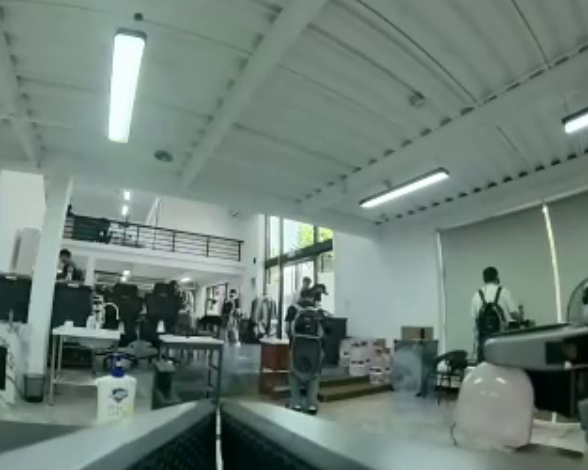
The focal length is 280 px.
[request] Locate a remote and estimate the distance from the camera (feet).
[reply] not visible
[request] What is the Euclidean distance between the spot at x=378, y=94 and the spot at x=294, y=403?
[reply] ~11.1 ft
